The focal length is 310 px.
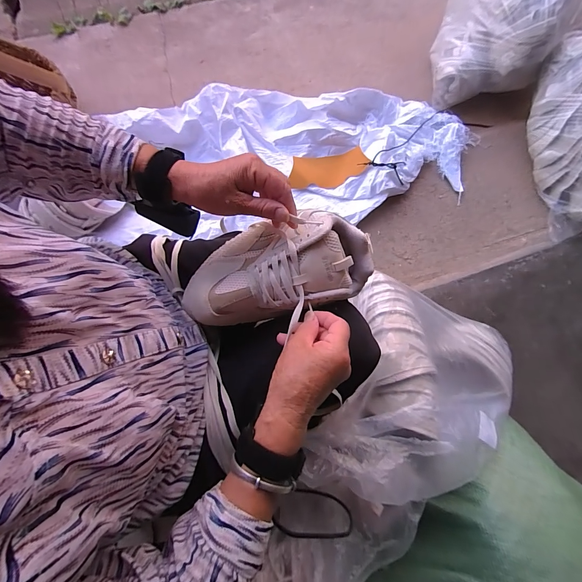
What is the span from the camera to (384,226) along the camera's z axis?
865 millimetres

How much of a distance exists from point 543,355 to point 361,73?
1025 millimetres

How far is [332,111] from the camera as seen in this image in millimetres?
876

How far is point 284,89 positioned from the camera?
37.91 inches

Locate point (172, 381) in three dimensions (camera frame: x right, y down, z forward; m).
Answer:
(-0.121, 0.092, 0.320)

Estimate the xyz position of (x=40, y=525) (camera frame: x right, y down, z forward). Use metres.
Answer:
(-0.148, 0.137, 0.188)

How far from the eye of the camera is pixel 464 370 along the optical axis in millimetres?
607

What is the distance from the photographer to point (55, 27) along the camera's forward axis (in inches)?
38.08

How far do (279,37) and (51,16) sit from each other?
790mm

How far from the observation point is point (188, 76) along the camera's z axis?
0.969 meters

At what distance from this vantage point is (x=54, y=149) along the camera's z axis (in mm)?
277

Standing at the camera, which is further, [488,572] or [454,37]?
[454,37]

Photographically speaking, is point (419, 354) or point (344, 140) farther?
point (344, 140)

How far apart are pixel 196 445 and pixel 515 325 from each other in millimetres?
849

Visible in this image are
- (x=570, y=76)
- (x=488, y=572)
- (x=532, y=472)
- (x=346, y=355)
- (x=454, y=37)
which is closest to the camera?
(x=346, y=355)

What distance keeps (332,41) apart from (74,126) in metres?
1.095

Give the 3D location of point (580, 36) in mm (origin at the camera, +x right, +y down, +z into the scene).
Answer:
(791, -696, 798)

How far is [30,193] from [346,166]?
0.744 m

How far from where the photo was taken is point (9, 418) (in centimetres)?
17.7

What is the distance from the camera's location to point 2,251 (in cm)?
20.5

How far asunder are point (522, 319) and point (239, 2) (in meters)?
1.397

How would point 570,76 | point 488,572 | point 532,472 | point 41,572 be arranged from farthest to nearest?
point 570,76
point 532,472
point 488,572
point 41,572
